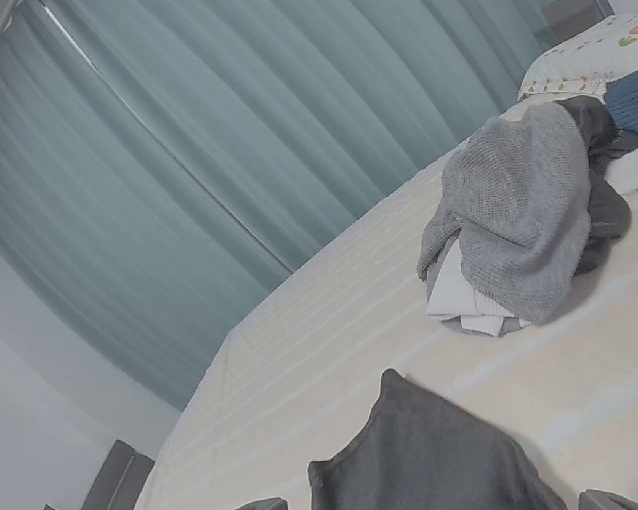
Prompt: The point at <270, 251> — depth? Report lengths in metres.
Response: around 1.661 metres

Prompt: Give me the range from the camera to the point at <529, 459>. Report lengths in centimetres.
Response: around 12.5 centimetres

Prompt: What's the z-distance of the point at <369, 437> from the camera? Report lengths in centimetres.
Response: around 23.4 centimetres

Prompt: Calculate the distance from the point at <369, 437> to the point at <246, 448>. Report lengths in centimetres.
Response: around 28.9 centimetres

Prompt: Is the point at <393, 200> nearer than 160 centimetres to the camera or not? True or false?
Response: true

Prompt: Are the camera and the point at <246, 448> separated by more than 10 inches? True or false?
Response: true

